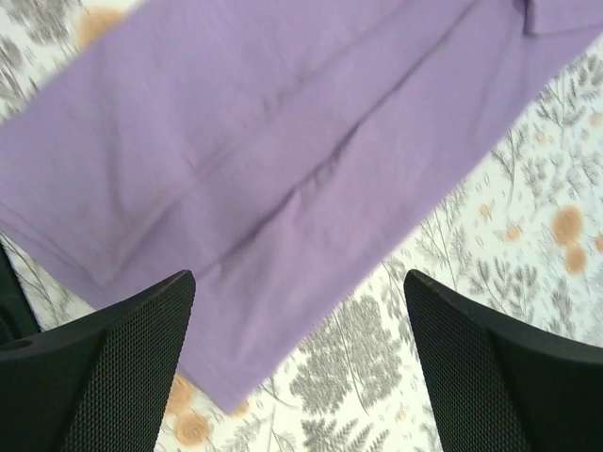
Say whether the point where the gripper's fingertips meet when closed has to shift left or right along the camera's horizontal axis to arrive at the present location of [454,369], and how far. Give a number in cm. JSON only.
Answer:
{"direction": "right", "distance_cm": 4.3}

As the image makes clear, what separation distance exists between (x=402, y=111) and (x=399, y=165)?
4.3 centimetres

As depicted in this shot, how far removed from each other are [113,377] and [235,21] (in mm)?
256

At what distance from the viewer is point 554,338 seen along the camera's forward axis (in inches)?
3.19

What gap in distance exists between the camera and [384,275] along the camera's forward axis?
0.325m

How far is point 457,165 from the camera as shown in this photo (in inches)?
12.60

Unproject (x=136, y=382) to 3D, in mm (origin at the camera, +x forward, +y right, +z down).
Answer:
(97, -44, 40)

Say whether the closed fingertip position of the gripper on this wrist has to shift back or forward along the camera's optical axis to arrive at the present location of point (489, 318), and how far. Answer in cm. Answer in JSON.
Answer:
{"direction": "back", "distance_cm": 5.6}

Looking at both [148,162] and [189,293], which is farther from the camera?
[148,162]

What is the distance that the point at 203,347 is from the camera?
29.4 centimetres

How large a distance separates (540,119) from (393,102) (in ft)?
0.510

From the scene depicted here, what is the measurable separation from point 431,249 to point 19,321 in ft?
1.073

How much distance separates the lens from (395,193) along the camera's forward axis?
1.018 feet

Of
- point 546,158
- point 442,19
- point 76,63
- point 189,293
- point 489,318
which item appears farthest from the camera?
point 546,158

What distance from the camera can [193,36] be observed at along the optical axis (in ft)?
0.848

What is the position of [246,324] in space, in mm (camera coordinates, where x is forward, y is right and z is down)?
(300, -45, 76)

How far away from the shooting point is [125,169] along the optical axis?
0.260 meters

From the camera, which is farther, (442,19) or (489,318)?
(442,19)

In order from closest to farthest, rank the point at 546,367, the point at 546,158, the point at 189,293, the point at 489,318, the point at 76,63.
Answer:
the point at 546,367 → the point at 489,318 → the point at 189,293 → the point at 76,63 → the point at 546,158

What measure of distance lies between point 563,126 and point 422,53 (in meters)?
0.166

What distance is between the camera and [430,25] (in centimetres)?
30.0

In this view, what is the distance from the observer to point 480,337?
0.085 metres

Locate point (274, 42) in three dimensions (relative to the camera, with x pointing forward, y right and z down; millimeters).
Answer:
(273, -20, -139)

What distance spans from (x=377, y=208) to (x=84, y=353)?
264 millimetres

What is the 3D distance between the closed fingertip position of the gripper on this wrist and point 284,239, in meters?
0.149

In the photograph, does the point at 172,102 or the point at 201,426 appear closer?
the point at 172,102

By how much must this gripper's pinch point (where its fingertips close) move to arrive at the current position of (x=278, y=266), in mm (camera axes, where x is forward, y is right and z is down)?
(150, -18, 10)
